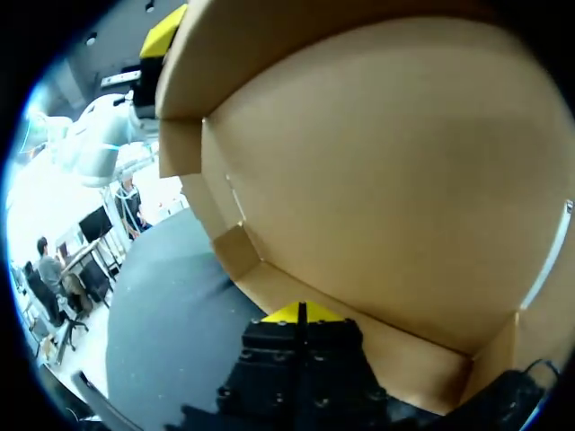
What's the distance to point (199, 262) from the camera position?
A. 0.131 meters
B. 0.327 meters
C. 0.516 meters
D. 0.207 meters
D
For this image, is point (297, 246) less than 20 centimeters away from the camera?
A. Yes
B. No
A
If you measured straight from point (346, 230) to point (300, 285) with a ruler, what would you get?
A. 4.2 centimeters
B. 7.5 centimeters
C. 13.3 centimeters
B
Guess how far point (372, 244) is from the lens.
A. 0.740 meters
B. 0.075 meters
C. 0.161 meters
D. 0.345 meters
B
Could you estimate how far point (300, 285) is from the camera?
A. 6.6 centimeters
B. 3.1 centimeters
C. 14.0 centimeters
C
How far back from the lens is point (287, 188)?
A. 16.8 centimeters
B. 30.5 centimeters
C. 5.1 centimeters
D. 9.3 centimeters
D
